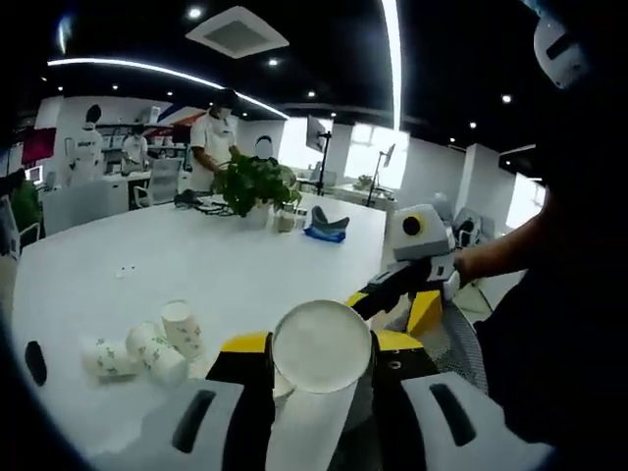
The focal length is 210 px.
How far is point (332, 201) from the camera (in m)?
1.941
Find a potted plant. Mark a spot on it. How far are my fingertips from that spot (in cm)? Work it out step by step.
Where the fingertips would meet: at (314, 315), depth ≈ 12.4 cm
Potted plant: at (251, 183), depth ≈ 76.4 cm
Forward = object depth − fingertip depth = 76.4 − 12.4 = 64.0 cm
Right of the fingertips ≈ -25.9 cm
Down from the fingertips ≈ -25.0 cm
Total distance = √(forward² + right² + down²) = √(64.0² + (-25.9)² + (-25.0)²) = 73.4 cm
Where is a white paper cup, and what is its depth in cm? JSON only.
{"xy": [182, 328], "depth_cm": 22.5}
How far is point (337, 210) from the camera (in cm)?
157.2
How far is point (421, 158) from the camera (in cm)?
480.8
